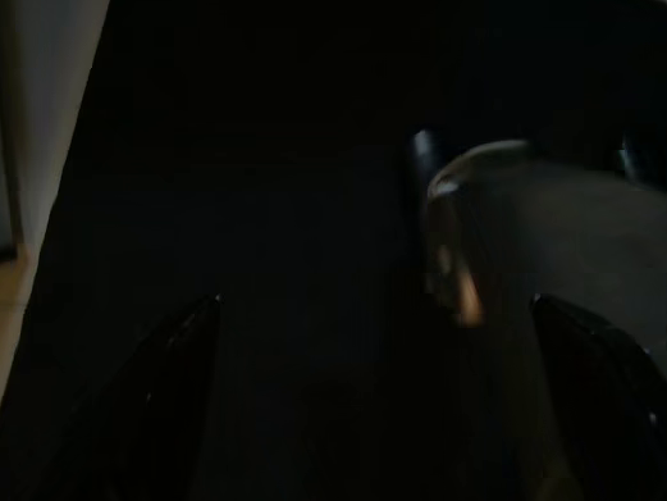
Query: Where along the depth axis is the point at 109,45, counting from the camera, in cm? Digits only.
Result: 60.5
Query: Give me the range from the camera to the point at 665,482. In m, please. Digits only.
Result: 0.068
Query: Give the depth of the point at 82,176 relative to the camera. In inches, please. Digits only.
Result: 25.0
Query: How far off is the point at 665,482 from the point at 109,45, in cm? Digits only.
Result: 67.2
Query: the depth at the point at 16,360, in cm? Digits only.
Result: 68.5
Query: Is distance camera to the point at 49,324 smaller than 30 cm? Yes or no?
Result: No
